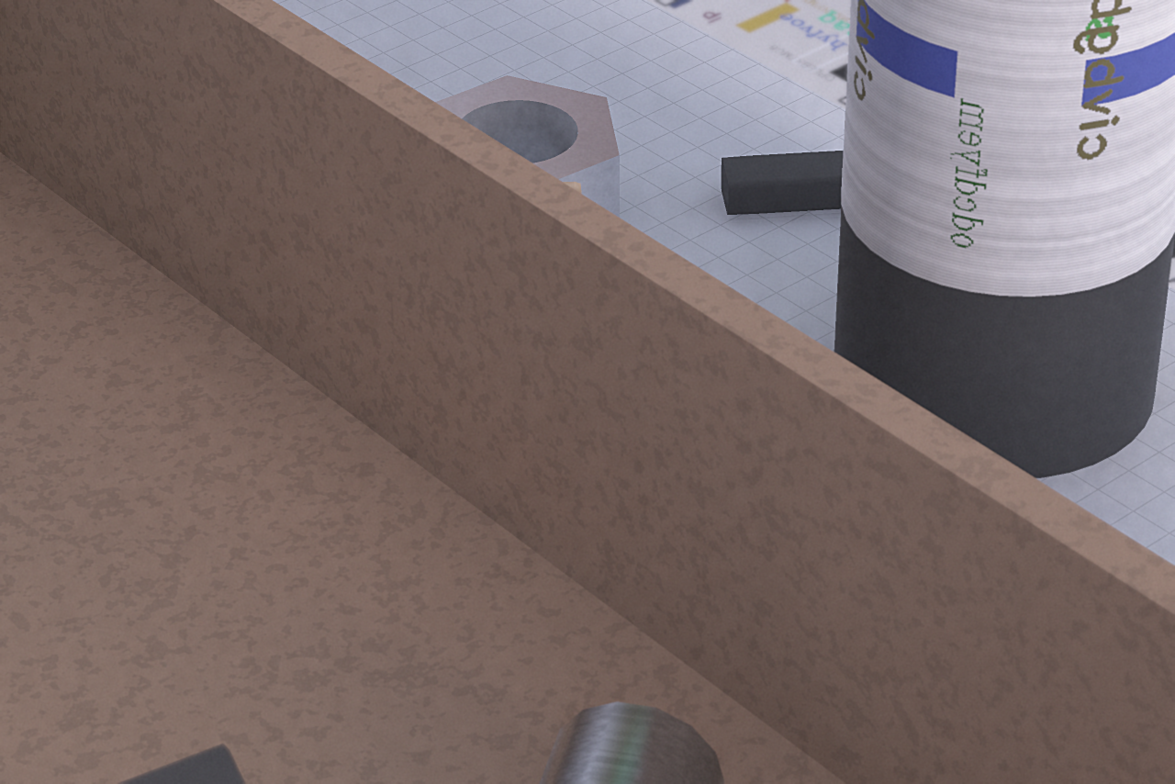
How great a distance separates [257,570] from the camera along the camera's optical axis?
536 mm

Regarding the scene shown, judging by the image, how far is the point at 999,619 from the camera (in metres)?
0.444

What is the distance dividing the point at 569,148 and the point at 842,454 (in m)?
0.170

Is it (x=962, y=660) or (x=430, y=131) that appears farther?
(x=430, y=131)

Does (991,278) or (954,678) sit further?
(991,278)

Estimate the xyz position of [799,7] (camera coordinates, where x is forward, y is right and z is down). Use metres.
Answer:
(2.210, 0.150, -0.273)

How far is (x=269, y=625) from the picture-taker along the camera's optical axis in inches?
20.63

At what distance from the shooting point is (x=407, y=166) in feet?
1.711

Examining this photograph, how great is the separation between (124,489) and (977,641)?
0.174 meters

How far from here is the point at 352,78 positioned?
0.528 m

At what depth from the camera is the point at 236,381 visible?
58.1 cm

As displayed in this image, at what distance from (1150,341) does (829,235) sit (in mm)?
87

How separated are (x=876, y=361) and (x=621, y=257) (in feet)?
0.295

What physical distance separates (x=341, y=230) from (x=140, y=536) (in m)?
0.064

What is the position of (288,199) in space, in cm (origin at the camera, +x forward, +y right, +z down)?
(55.8, -5.4, -3.4)

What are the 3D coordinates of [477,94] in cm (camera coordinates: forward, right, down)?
(63.0, -2.2, -6.0)

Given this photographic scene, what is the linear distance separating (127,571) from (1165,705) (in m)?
0.194

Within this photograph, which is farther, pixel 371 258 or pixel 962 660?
pixel 371 258

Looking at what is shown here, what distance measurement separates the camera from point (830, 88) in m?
2.120

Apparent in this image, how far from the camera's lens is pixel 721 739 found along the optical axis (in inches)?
19.71

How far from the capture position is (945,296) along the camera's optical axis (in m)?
0.540
